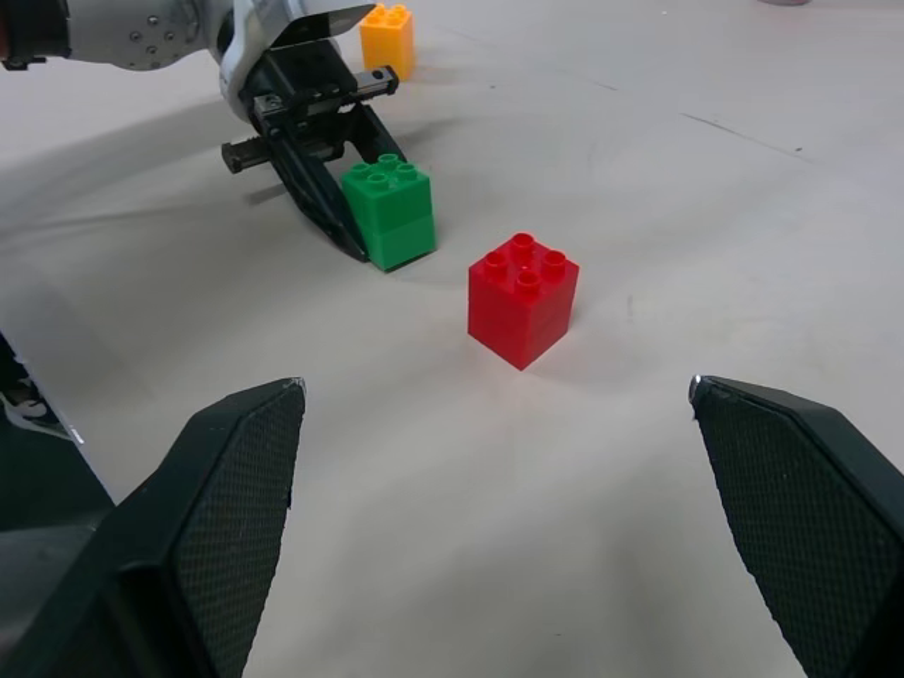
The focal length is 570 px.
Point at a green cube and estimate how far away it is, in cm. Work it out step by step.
Location: (387, 191)
Endpoints: (358, 223), (430, 194)
Apparent size = √((430 - 358)² + (223 - 194)²) = 78 px
Real size ≈ 3.4 cm
Depth = focal length · real size / apparent size = 570 · 3.4 / 78 = 24.8 cm
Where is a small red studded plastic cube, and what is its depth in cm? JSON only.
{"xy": [523, 286], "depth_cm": 19.7}
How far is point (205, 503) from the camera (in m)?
0.06
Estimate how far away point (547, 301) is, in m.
0.20
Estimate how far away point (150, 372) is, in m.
0.22
